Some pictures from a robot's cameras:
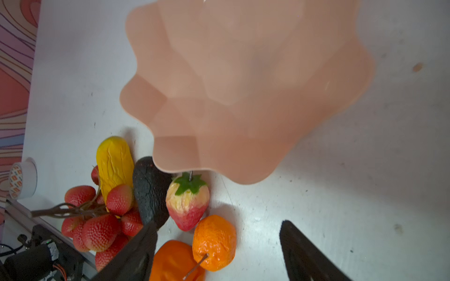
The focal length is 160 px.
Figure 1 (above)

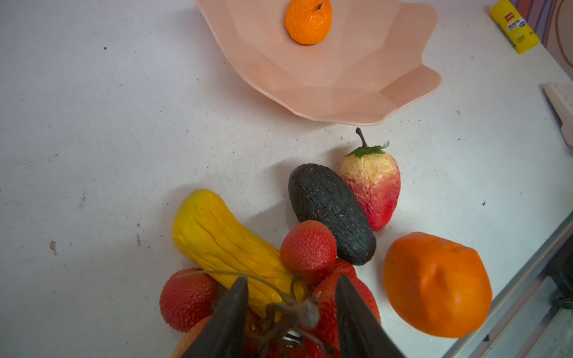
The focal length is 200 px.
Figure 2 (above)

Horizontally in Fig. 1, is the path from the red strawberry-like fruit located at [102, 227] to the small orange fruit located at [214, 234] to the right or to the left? right
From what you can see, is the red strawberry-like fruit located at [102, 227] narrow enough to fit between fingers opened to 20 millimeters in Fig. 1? nope
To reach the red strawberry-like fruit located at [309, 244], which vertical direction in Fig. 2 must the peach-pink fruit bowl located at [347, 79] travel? down
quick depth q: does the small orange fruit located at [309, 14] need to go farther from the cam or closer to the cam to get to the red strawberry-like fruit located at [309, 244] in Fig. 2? closer
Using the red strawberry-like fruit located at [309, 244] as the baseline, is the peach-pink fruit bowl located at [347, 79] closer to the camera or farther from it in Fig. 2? farther
